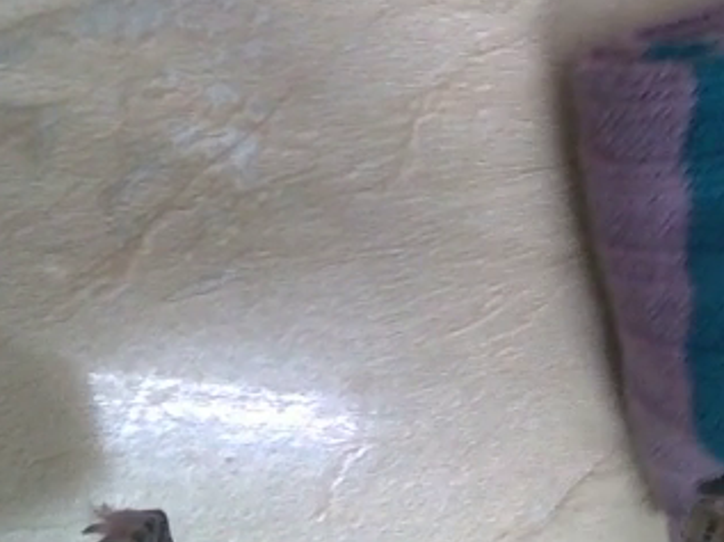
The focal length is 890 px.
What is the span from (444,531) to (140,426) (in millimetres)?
56

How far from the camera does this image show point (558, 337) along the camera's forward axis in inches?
5.55

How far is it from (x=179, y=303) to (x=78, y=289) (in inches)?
0.47

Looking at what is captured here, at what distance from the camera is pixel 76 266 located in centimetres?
10.1

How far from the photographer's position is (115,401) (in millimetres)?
108

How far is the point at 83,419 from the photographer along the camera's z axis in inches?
4.22

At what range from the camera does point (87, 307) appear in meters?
0.10

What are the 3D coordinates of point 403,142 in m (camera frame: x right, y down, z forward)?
(0.005, -0.017, 0.116)

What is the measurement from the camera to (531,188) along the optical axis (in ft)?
0.42

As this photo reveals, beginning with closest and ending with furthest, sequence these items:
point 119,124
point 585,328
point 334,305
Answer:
point 119,124, point 334,305, point 585,328

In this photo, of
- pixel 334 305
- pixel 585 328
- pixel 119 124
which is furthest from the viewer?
pixel 585 328

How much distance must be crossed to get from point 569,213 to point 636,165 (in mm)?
19

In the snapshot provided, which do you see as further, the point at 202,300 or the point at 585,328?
the point at 585,328

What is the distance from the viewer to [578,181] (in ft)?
0.43

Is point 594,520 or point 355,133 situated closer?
point 355,133

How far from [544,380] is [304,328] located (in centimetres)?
4.6

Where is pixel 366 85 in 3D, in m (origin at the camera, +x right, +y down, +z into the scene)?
(0.001, -0.023, 0.110)

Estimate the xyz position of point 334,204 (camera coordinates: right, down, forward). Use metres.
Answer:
(-0.003, -0.008, 0.114)

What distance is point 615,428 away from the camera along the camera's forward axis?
15.5cm

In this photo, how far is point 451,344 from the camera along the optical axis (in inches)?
5.15
